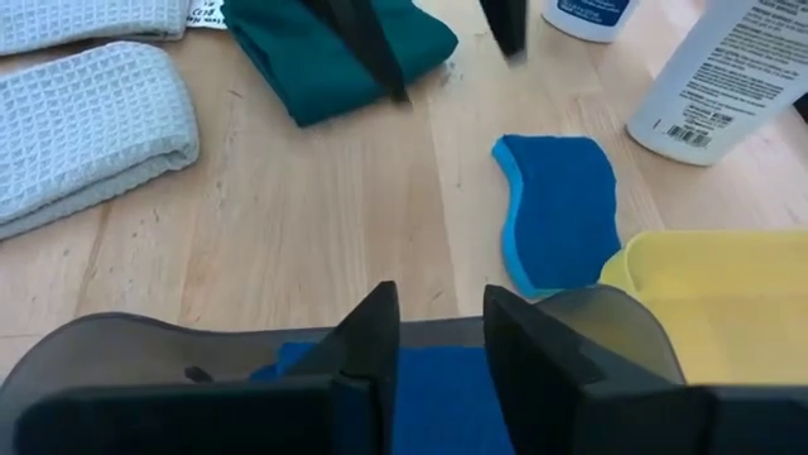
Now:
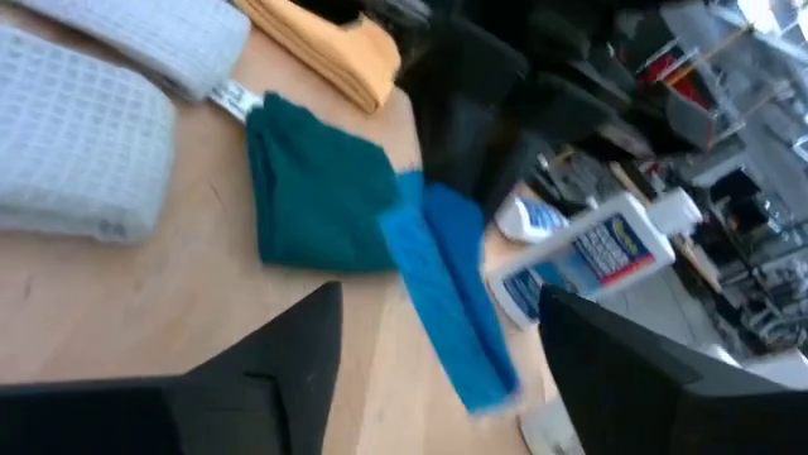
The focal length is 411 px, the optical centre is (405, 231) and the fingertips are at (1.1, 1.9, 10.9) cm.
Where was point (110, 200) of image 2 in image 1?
[153, 137]
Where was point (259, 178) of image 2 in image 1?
[257, 63]
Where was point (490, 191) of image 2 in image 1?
out of view
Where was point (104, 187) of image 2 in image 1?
[145, 132]
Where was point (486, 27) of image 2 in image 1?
out of view
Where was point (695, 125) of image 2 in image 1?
out of view
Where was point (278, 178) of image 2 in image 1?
[268, 53]
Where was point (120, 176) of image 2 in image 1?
[151, 119]
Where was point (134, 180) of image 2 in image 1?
[160, 116]
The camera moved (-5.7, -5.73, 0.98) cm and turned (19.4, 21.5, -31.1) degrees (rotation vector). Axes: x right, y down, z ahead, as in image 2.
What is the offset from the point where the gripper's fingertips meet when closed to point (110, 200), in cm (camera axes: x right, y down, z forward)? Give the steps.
In image 1: (153, 137)
Lens distortion: small
Corrected for the turn = (153, 137) rotated by (-19.4, -21.5, 31.1) degrees = (-6, 73)
Shift in y = 73 − 200 = -127 px
Pixels from centre = 73 − 231 = -158 px
Depth = (focal length × move down − pixels from centre × move ahead) / shift = (411 × (-5.73) − (-158) × 0.98) / (-127) = (-2355.03 − (-154.84)) / (-127) = -2200.19 / (-127) = 17.3 cm
Right of the camera ≈ -12.6 cm
Down from the camera ≈ -1.3 cm
From the fingertips = (right, down, depth) − fingertips = (-12.6, -1.3, 17.3) − (1.1, 1.9, 10.9) = (-13.7, -3.2, 6.4) cm
If I closed now, would that point be between the fingertips? no
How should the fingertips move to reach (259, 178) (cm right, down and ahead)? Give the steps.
In image 1: (257, 63)
Lens distortion: small
Corrected for the turn = (257, 63) rotated by (-19.4, -21.5, 31.1) degrees = (173, 94)
Shift in x = 173 − 259 = -86 px
Pixels from centre = 173 − 405 = -232 px
Depth = (focal length × move right − pixels from centre × move ahead) / shift = (411 × (-5.7) − (-232) × 0.98) / (-86) = (-2342.7 − (-227.36)) / (-86) = -2115.34 / (-86) = 24.6 cm
Right of the camera = (x − centre x) × depth / focal length = (259 − 405) × 24.6 / 411 = -8.7 cm
Down from the camera = (y − centre y) × depth / focal length = (178 − 231) × 24.6 / 411 = -3.2 cm
From the fingertips = (right, down, depth) − fingertips = (-8.7, -3.2, 24.6) − (1.1, 1.9, 10.9) = (-9.8, -5.1, 13.7) cm
If I closed now, would that point be between the fingertips? no
